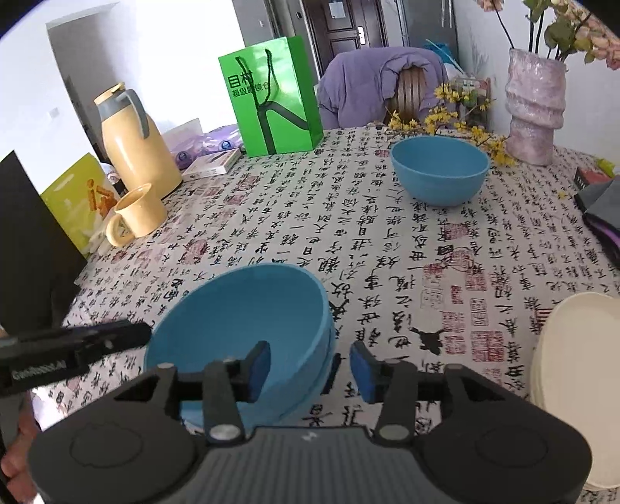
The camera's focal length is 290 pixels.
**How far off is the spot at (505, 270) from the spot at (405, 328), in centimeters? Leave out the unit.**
14.9

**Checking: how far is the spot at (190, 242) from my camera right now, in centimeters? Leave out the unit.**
43.7

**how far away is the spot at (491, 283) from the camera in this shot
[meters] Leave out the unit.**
0.277

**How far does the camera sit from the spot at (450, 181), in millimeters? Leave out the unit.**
308

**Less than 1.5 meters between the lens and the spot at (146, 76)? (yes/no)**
no

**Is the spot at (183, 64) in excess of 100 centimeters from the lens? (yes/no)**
yes

